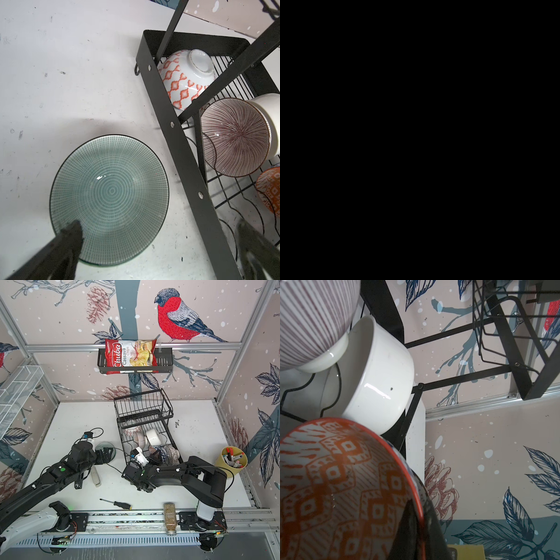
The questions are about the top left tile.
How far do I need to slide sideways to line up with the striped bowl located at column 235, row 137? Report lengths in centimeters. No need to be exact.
14 to the right
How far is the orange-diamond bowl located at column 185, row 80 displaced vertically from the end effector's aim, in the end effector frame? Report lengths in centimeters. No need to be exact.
5 up
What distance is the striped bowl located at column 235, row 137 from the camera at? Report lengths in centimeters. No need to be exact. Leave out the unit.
27
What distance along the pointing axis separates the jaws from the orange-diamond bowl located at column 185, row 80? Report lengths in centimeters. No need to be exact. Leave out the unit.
20
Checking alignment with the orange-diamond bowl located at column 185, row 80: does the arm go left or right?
right
